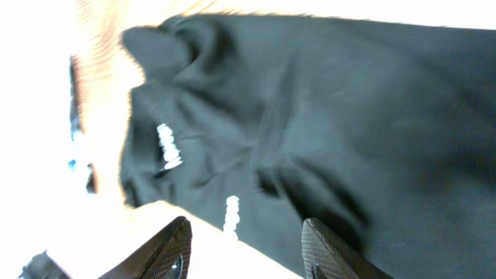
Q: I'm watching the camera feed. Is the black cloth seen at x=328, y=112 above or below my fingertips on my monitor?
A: The black cloth seen at x=328, y=112 appears above the fingertips in the picture.
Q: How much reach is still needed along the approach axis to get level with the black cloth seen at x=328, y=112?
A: Close to 6.5 cm.
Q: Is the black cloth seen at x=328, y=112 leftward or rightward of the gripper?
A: The black cloth seen at x=328, y=112? right.
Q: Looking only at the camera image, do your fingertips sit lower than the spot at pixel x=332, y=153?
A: Yes.
